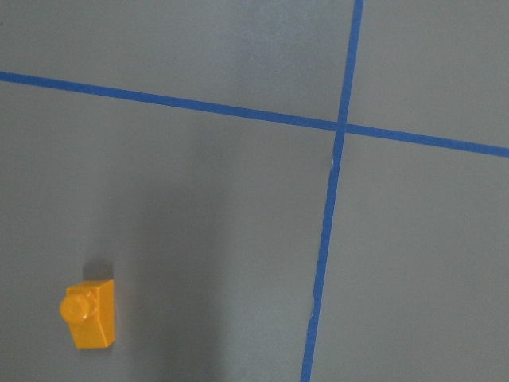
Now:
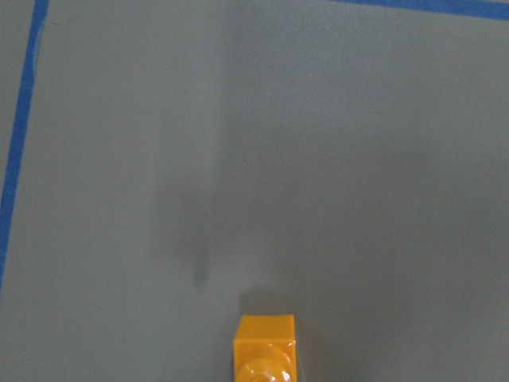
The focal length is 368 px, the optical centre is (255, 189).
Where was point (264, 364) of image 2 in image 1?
[77, 296]
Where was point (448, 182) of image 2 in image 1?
[202, 203]
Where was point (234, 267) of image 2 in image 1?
[80, 252]
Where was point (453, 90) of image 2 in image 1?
[206, 152]
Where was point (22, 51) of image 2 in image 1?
out of view
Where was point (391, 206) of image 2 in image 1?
[171, 216]
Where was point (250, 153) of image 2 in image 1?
[92, 186]
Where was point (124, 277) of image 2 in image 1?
[14, 259]
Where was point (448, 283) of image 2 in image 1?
[201, 259]
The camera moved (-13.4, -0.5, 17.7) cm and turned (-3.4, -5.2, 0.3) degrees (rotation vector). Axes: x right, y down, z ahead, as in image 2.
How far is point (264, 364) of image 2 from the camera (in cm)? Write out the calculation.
Match in image 1: (77, 296)
Lens distortion: small
With the camera's turn undone = (77, 296) rotated by (3.4, 5.2, -0.3) degrees = (119, 270)
Parallax in x = 119 - 264 = -145 px
Pixels from centre = 119 - 255 = -136 px
Depth = (focal length · move right - pixels from centre · move ahead) / parallax = (368 · (-13.4) - (-136) · 17.7) / (-145) = (-4931.2 - (-2407.2)) / (-145) = -2524 / (-145) = 17.4 cm
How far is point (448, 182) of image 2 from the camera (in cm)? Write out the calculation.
Match in image 1: (202, 203)
Lens distortion: small
With the camera's turn undone = (202, 203) rotated by (3.4, 5.2, -0.3) degrees = (236, 181)
Parallax in x = 236 - 448 = -212 px
Pixels from centre = 236 - 255 = -19 px
Depth = (focal length · move right - pixels from centre · move ahead) / parallax = (368 · (-13.4) - (-19) · 17.7) / (-212) = (-4931.2 - (-336.3)) / (-212) = -4594.9 / (-212) = 21.7 cm
